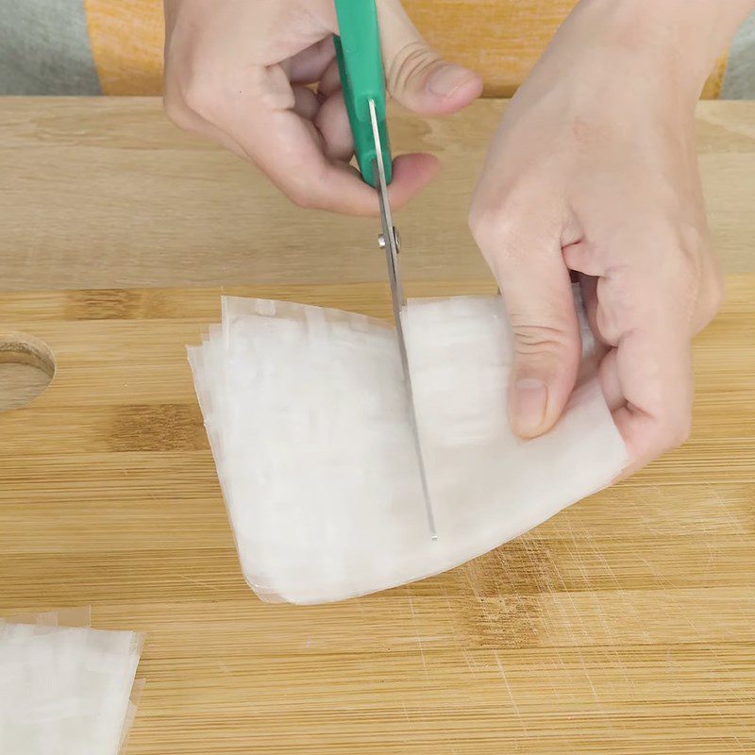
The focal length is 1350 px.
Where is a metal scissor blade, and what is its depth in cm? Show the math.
Location: (396, 300)
Edges: (370, 100), (434, 538)
Span in pixels = sqrt((434 - 370)^2 + (538 - 100)^2) = 443 px
Actual span ≈ 13.0 cm
Depth = focal length * actual span / span in pixels = 1350 * 13.0 / 443 = 39.6 cm
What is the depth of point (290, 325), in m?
0.406
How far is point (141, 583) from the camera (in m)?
0.374
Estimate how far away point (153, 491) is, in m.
0.392
